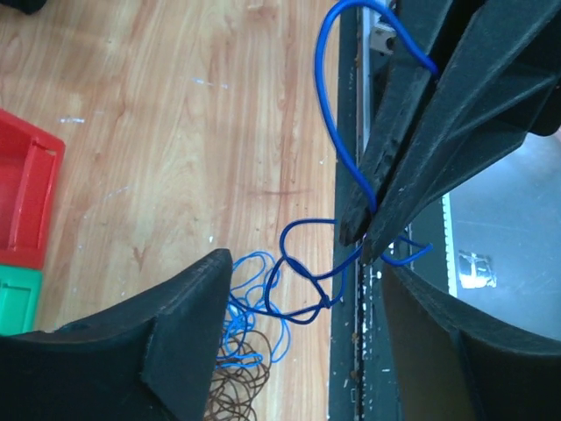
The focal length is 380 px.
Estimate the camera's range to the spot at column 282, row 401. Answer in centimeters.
Roughly 36.8 centimeters from the viewpoint.
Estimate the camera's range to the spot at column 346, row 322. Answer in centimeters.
Roughly 41.7 centimeters from the viewpoint.
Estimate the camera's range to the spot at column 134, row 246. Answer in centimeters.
Roughly 37.7 centimeters from the viewpoint.
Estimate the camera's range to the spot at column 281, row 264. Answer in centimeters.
Roughly 41.5 centimeters from the viewpoint.
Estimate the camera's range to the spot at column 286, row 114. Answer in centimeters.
Roughly 47.4 centimeters from the viewpoint.
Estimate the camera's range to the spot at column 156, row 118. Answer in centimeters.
Roughly 42.5 centimeters from the viewpoint.
